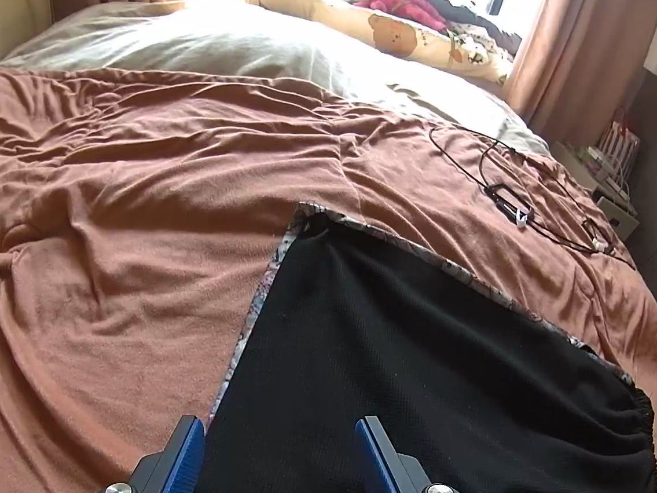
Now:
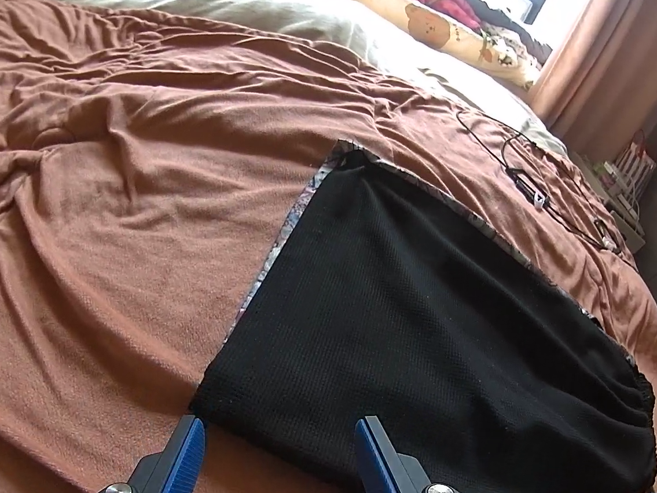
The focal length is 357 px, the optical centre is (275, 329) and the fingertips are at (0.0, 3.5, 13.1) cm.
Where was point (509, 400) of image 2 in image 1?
[485, 468]
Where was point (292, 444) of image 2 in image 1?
out of view
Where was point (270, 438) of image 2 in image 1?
out of view
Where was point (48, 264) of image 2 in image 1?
[31, 383]
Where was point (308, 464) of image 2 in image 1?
out of view
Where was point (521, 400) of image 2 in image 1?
[498, 465]
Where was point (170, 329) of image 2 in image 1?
[149, 438]
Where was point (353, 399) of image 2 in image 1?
out of view
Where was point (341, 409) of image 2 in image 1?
out of view
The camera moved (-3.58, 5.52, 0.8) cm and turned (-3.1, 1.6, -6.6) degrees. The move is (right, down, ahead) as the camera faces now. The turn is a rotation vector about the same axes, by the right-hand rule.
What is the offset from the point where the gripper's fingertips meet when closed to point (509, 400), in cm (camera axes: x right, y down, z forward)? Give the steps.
Match in image 1: (485, 468)
Lens distortion: too large to triangulate
Depth ≈ 23.2 cm
Right of the camera ≈ 18.4 cm
Down from the camera ≈ 5.6 cm
Offset = (right, down, depth) - fingertips = (18.4, 5.6, 23.2) - (0.0, 3.5, 13.1) = (18.4, 2.1, 10.1) cm
Is that point where the fingertips would close? no
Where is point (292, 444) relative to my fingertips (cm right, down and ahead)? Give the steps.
Match in image 1: out of view, so can't triangulate
Depth ≈ 19.1 cm
Right of the camera ≈ 1.0 cm
Down from the camera ≈ 6.4 cm
Offset = (right, down, depth) - fingertips = (1.0, 6.4, 19.1) - (0.0, 3.5, 13.1) = (1.0, 2.9, 6.0) cm
Is that point where the fingertips would close? no
